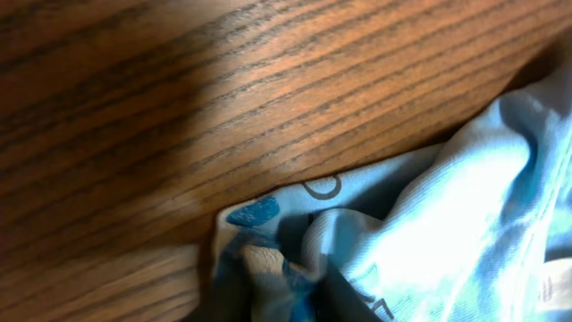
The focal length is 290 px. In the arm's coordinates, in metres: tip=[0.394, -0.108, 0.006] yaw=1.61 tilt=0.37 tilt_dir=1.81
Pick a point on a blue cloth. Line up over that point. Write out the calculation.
Blue cloth: pixel (438, 224)
Where the gripper would land: (277, 252)
Gap right in the image: about 0.056 m
Gap up in the image: about 0.008 m
Image right, in the arm's axes = (cos(yaw), sin(yaw)) = (cos(1.61), sin(1.61)) = (-0.039, 0.999)
Image up, in the arm's axes = (-sin(yaw), cos(yaw)) = (-0.999, -0.039)
Move = gap right * image right + gap up * image up = 0.056 * (-0.039, 0.999) + 0.008 * (-0.999, -0.039) = (-0.010, 0.056) m
Goal = tip + move = (0.394, -0.108) + (-0.010, 0.056) = (0.384, -0.052) m
Length of the move = sqrt((-0.010)^2 + 0.056^2) = 0.057 m
Lined up already (within 0.02 m)? 0.057 >= 0.02, so no
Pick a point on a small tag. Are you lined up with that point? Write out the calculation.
Small tag: pixel (555, 296)
Where the gripper would land: (277, 252)
Gap right in the image: about 0.127 m
Gap up in the image: about -0.040 m
Image right, in the arm's axes = (cos(yaw), sin(yaw)) = (cos(1.61), sin(1.61)) = (-0.039, 0.999)
Image up, in the arm's axes = (-sin(yaw), cos(yaw)) = (-0.999, -0.039)
Move = gap right * image right + gap up * image up = 0.127 * (-0.039, 0.999) + (-0.040) * (-0.999, -0.039) = (0.035, 0.128) m
Goal = tip + move = (0.394, -0.108) + (0.035, 0.128) = (0.429, 0.020) m
Length of the move = sqrt(0.035^2 + 0.128^2) = 0.133 m
Lined up (within 0.02 m)? 0.133 >= 0.02, so no
